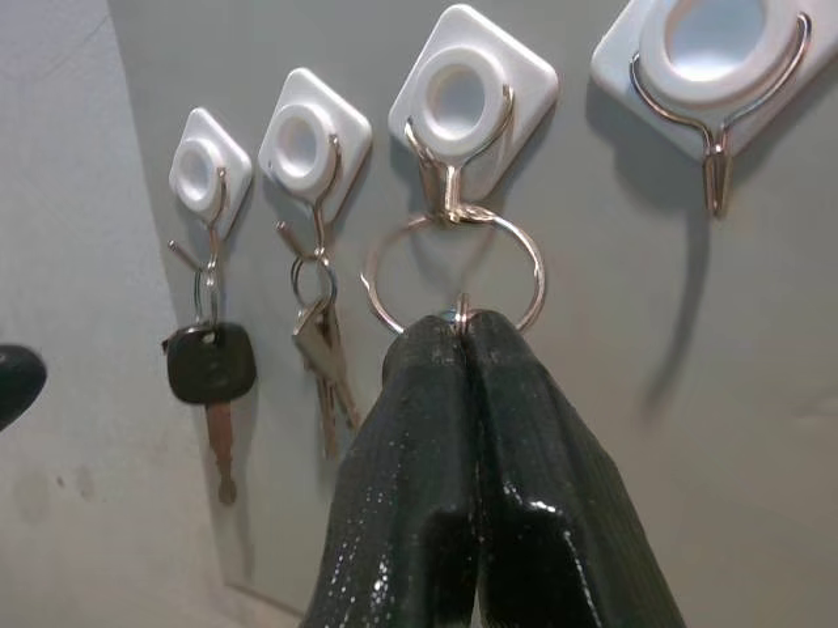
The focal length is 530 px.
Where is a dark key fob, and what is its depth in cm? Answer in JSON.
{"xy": [211, 363], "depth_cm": 21.0}
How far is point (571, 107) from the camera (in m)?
0.132
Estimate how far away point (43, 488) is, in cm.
39.5
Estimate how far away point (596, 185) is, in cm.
13.1
